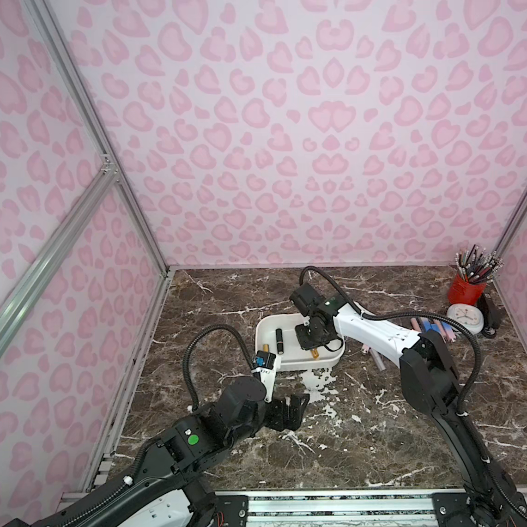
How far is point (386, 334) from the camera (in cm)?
64.1
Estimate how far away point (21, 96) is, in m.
0.688
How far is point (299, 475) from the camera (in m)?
0.804
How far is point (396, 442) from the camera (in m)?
0.853
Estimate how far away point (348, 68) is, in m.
0.815
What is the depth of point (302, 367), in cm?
95.7
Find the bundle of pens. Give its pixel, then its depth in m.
(475, 265), 1.049 m
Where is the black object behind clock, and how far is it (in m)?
(492, 314), 1.042 m
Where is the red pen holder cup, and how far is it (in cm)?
(460, 291), 106.1 cm
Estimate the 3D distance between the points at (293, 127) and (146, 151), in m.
0.411
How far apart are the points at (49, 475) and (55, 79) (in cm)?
87.2
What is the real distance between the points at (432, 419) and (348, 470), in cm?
28.6
